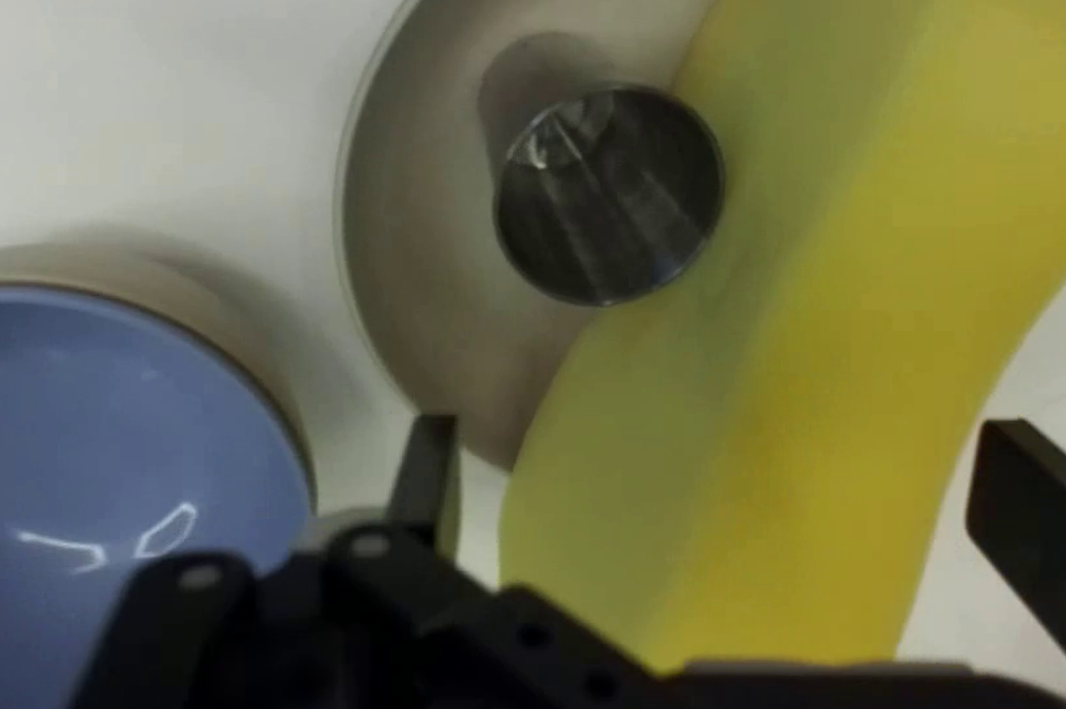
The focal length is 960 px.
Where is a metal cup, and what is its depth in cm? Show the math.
Position in the image: (609, 200)
Opposite edges: (500, 237), (720, 155)
Apparent span = sqrt((720 - 500)**2 + (237 - 155)**2) = 235 px
Physical span ~ 5.8 cm
Depth = focal length * physical span / apparent span = 960 * 5.8 / 235 = 23.7 cm
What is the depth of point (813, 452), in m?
0.215
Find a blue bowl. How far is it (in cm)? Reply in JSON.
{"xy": [3, 499], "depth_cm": 32.1}
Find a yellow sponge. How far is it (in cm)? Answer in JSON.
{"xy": [838, 327], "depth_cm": 21.1}
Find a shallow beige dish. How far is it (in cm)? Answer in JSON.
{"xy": [407, 210], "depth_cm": 31.5}
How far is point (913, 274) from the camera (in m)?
0.211
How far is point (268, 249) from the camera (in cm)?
32.9
